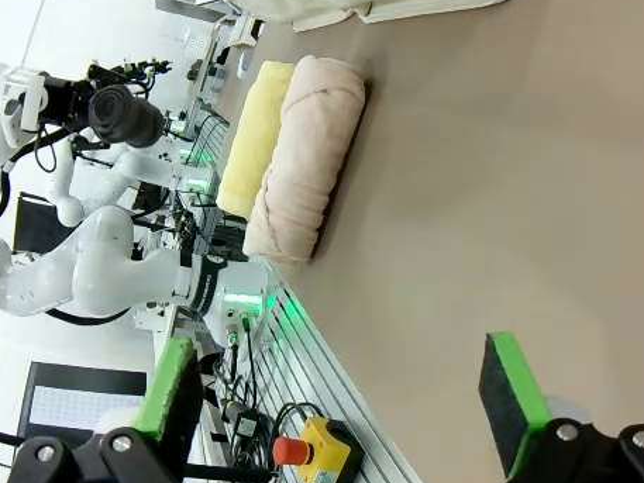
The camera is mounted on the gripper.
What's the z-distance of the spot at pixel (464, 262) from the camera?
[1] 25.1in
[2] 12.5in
2
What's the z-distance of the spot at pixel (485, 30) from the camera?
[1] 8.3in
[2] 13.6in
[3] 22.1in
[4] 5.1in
2
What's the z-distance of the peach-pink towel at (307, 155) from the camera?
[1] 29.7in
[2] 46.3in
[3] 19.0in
3
